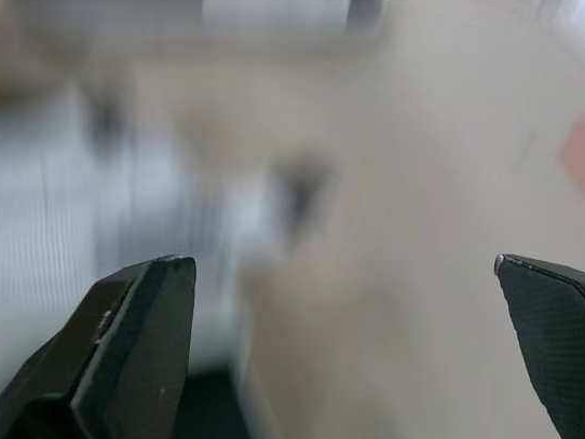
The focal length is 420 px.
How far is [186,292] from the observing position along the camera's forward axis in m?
0.091

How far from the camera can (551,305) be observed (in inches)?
3.08

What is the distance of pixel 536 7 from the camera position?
521 millimetres

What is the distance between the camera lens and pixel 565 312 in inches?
2.91

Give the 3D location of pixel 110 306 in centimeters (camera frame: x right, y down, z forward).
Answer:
(-2.9, 1.4, 6.8)

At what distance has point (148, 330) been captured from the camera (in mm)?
69

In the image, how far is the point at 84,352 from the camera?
6.0 cm

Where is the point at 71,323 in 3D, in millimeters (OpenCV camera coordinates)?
(-34, 16, 66)

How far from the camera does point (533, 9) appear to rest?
1.694ft

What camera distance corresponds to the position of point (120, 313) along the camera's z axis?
67mm

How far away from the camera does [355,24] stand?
1.080 feet

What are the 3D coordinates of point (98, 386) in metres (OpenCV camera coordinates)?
(-0.026, 0.023, 0.057)
